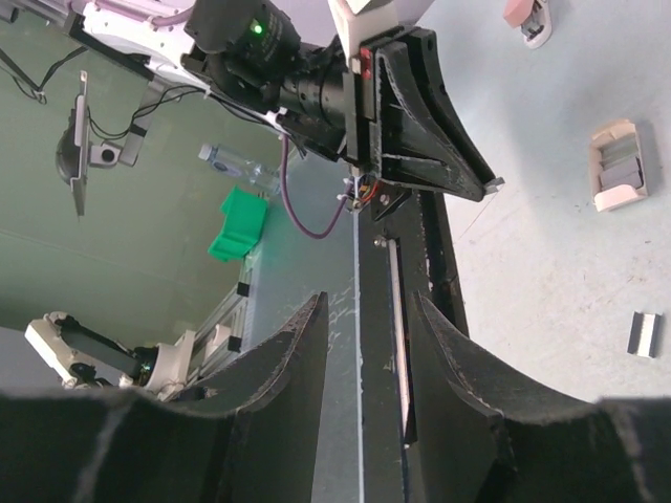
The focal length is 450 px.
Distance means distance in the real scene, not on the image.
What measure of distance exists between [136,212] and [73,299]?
0.492 m

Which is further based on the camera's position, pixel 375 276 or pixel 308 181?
pixel 308 181

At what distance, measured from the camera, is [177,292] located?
6.003ft

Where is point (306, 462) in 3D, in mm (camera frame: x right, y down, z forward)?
(-6, 45, 96)

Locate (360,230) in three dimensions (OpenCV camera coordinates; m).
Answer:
(0.034, -0.029, 0.612)

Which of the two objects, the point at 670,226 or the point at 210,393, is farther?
the point at 670,226

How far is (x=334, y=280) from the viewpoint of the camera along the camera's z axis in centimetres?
62.8

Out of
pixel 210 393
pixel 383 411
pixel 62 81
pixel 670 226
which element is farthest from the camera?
pixel 62 81

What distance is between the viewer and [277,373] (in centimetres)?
8.4

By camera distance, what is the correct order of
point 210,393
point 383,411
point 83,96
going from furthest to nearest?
point 83,96 → point 383,411 → point 210,393

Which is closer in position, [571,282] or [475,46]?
[571,282]

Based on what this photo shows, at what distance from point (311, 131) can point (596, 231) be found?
0.798ft

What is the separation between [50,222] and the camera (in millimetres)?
1581

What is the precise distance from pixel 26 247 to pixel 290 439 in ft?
6.161

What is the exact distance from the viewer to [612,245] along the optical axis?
0.294 m

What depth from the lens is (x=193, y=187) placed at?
5.188 ft

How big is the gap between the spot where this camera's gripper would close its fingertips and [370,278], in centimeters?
40.0

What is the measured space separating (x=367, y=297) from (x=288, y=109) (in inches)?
9.68

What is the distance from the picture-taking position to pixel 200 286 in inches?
71.84

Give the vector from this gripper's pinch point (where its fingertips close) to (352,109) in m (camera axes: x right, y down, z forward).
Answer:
(0.002, -0.117, 0.170)

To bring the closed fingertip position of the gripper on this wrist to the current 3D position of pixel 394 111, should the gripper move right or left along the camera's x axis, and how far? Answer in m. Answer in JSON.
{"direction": "right", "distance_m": 0.031}

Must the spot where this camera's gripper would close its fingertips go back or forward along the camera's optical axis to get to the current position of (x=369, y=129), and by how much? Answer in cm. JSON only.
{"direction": "forward", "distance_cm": 18.2}

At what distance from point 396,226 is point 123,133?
0.657 m

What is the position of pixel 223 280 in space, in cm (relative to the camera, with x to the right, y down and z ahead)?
(-43.5, 11.3, 182.0)

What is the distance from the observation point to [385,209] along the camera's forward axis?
0.566m

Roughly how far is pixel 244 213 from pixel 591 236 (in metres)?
0.788

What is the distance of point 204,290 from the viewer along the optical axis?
183.9cm
